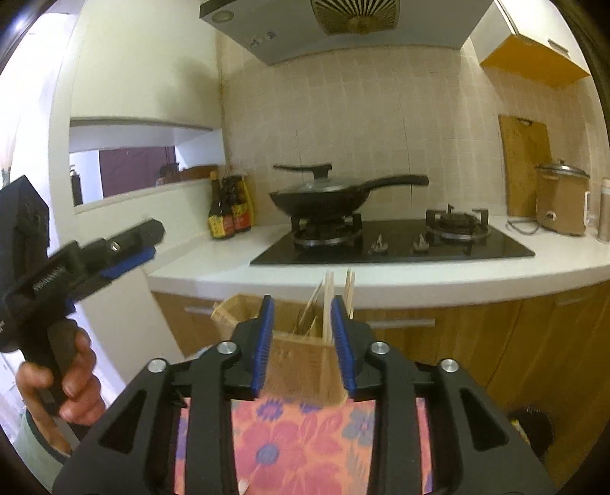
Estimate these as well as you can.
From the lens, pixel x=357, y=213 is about 0.698 m away.
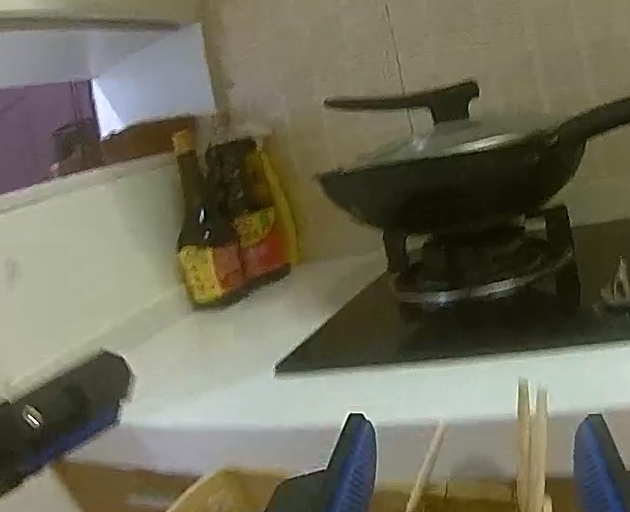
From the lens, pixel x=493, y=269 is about 0.580 m away.
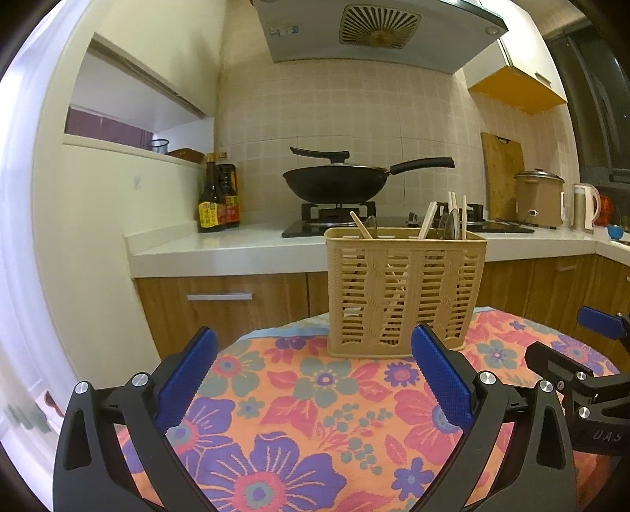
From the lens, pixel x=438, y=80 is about 0.826 m away.
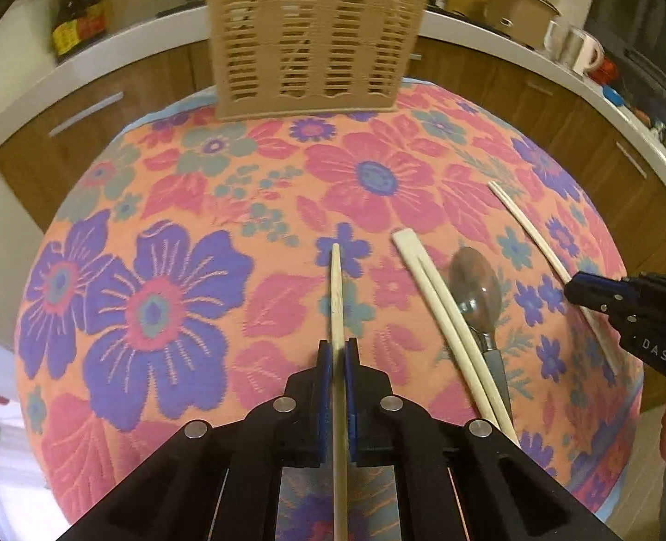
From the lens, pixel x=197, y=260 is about 0.149 m away.
